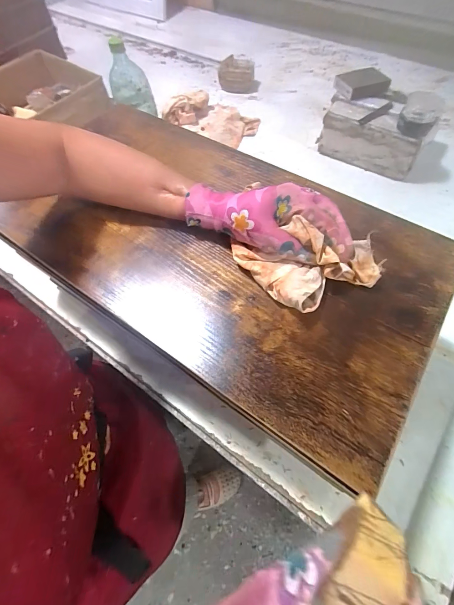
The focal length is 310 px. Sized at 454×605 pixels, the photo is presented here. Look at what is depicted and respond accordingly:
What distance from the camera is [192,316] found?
0.314 meters

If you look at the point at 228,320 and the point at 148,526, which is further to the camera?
the point at 148,526

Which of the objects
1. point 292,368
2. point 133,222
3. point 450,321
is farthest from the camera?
point 450,321

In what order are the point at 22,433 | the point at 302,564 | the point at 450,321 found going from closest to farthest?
1. the point at 302,564
2. the point at 22,433
3. the point at 450,321

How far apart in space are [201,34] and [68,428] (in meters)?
1.304

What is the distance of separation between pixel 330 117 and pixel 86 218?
0.535m

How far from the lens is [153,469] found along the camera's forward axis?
1.958ft

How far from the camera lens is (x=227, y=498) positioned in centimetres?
118.7

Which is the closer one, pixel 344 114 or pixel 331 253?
pixel 331 253

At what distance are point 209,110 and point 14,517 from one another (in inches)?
33.14

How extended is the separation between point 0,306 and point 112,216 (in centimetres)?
17.5

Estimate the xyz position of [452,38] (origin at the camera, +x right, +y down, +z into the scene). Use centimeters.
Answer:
(65.3, -76.4, 79.6)

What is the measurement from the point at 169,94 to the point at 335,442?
110.9 cm

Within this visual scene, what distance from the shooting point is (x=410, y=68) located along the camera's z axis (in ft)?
2.722

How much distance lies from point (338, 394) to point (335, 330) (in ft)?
0.192

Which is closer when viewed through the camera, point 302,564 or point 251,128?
point 302,564

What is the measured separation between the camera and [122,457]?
0.450m

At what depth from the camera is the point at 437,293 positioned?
0.302m

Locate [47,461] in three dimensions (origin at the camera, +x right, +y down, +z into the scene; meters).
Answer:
(-0.129, 0.113, 0.243)

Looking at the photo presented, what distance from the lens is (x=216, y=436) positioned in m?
0.457

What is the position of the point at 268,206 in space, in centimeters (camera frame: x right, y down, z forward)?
(4.1, -9.4, 28.9)

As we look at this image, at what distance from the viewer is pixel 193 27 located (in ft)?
3.336

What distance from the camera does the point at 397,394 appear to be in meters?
0.265
